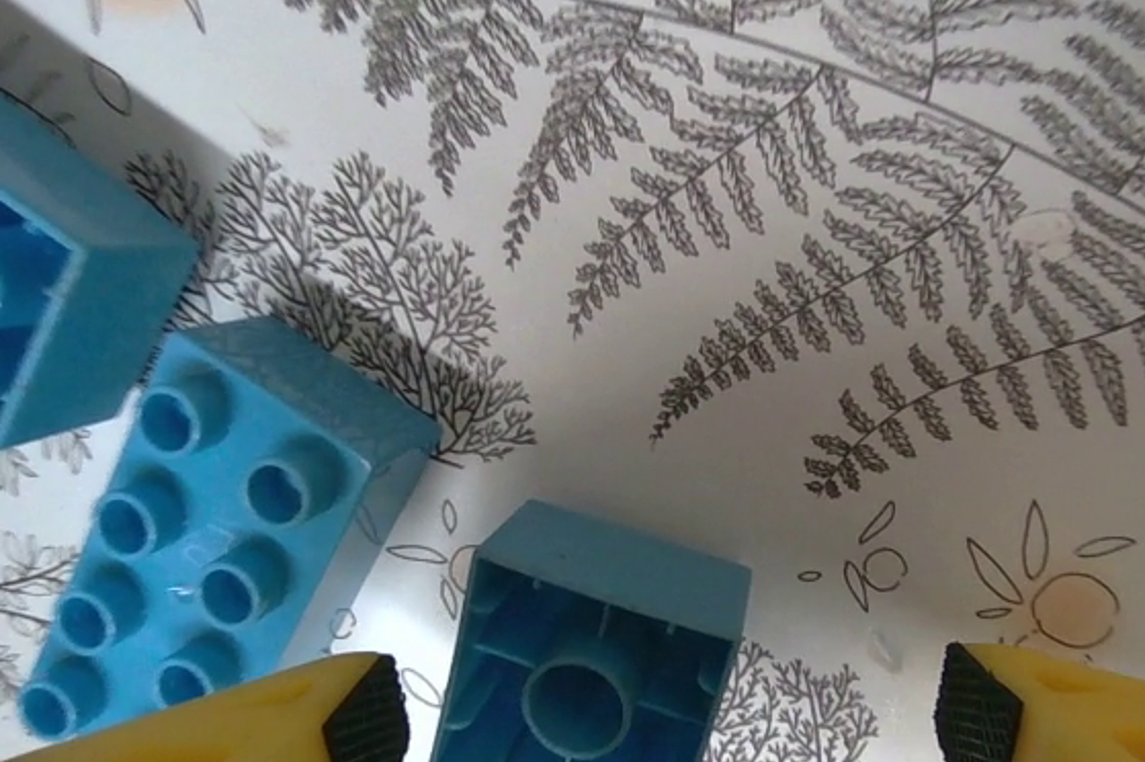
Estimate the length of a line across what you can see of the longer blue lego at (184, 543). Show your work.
Real span ≈ 2.9 cm
Opposite edges: (102, 496), (304, 612)
Span in the image = √((304 - 102)² + (612 - 496)²) = 233 px
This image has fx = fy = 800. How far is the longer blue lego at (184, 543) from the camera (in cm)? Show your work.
Distance from the camera = focal length · real span / span in the image = 800 · 2.9 / 233 = 10.0 cm
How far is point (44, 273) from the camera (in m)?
0.098
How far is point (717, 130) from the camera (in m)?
0.100
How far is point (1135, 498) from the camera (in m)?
0.099
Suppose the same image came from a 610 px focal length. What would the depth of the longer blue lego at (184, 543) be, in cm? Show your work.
Distance from the camera = focal length · real span / span in the image = 610 · 2.9 / 233 = 7.6 cm
